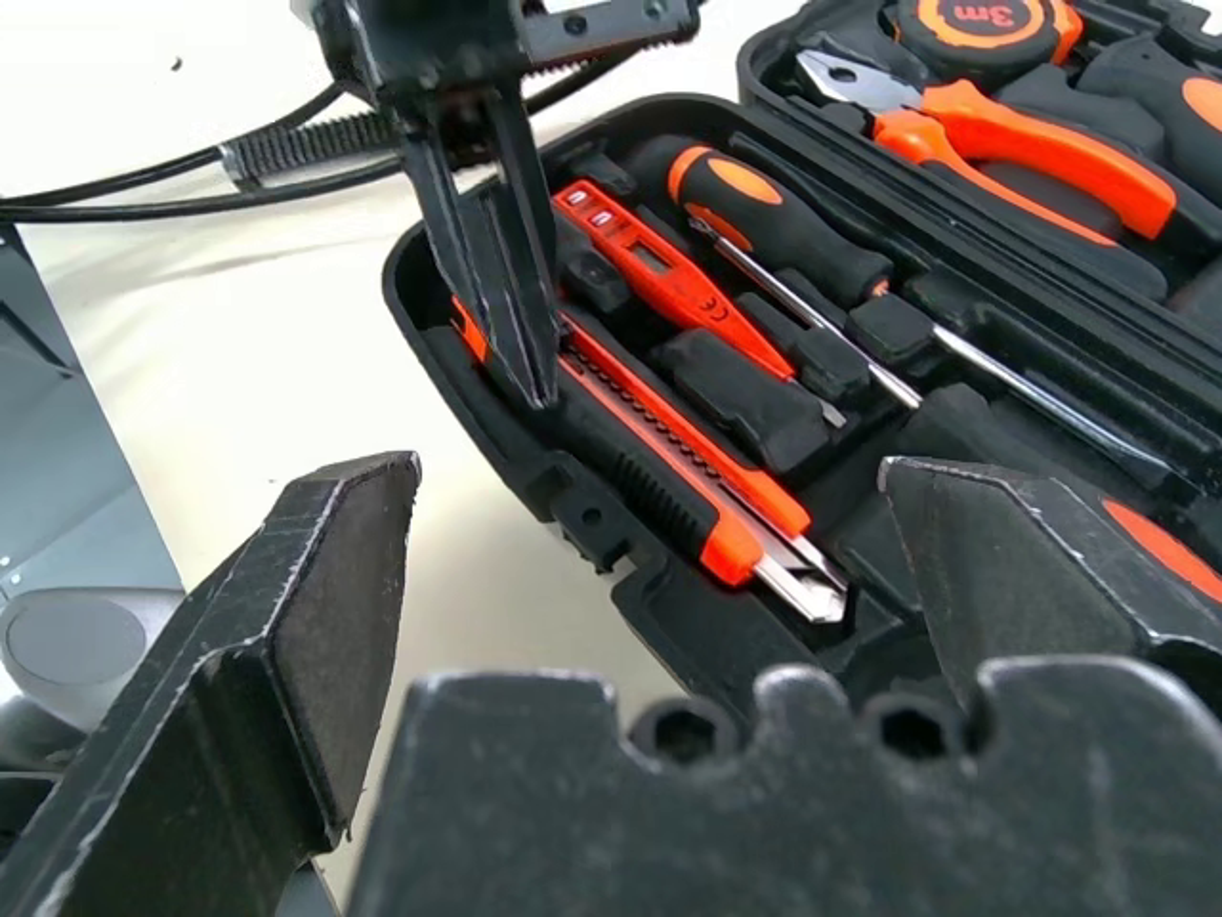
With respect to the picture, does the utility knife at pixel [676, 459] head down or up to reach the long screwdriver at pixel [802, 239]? up
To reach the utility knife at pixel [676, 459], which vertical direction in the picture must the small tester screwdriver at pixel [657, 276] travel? down
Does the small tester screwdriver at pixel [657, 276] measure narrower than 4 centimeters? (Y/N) Y
